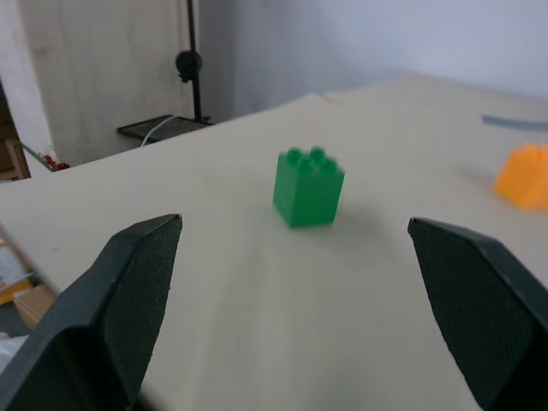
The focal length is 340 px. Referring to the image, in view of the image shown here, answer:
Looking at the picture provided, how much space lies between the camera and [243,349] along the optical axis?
0.452 ft

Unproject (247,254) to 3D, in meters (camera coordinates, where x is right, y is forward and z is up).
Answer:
(-0.015, 0.194, -0.028)

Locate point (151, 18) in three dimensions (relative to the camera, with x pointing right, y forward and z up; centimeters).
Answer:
(-30.0, 81.6, 46.1)

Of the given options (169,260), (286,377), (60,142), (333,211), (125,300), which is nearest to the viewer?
(125,300)

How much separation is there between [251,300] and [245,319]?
13mm

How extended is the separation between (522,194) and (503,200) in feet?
0.046

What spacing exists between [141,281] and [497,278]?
7.2 cm

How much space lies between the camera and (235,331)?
0.146 meters

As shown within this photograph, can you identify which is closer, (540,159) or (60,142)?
(540,159)

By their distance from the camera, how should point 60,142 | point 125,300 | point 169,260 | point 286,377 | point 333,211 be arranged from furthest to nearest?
point 60,142 > point 333,211 > point 286,377 > point 169,260 > point 125,300

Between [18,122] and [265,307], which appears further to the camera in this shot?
[18,122]

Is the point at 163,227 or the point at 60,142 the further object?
the point at 60,142

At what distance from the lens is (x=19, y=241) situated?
20.2 cm

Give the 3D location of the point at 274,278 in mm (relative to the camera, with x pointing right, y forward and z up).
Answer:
(0, 178, -38)

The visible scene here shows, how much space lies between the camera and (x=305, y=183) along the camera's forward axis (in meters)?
0.209

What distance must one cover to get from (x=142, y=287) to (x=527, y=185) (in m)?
0.299

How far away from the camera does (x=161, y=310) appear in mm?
84

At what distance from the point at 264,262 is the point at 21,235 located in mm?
155

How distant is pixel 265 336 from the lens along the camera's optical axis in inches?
5.69

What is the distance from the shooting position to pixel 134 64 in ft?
2.702

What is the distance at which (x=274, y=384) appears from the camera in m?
0.124

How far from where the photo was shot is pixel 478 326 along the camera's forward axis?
70mm

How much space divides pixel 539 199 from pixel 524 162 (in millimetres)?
32
